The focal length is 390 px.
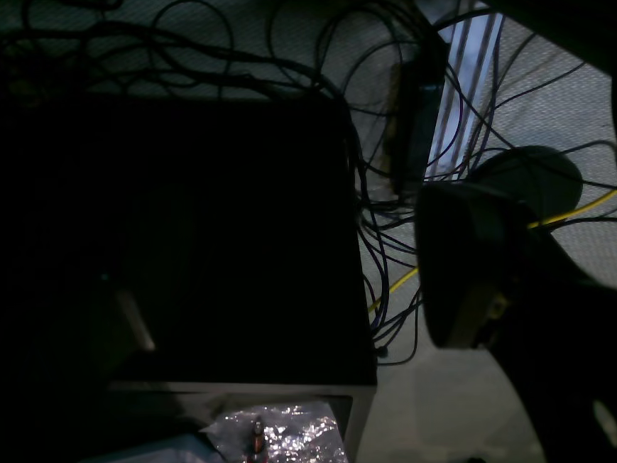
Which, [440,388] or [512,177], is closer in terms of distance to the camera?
[512,177]

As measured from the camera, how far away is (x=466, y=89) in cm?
55.6

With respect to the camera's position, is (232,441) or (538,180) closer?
(232,441)

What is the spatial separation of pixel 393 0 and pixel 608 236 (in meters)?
0.593

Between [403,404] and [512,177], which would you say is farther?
[403,404]

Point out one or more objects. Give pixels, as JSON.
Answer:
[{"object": "dark box", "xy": [137, 243]}]

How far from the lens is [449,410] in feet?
3.231

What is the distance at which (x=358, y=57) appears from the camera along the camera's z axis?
0.543 m

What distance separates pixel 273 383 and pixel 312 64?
18.03 inches

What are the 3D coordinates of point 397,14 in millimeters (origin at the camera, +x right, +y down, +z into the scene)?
(118, -289, 510)

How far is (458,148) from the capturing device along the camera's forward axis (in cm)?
60.6

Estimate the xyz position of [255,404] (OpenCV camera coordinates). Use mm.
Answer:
(-34, 113, 251)

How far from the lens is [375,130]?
60.4 cm

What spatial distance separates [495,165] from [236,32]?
1.466ft

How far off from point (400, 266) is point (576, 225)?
1.102 ft

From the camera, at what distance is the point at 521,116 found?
0.583 metres

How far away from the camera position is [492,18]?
50.5 cm

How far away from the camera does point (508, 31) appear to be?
0.520m
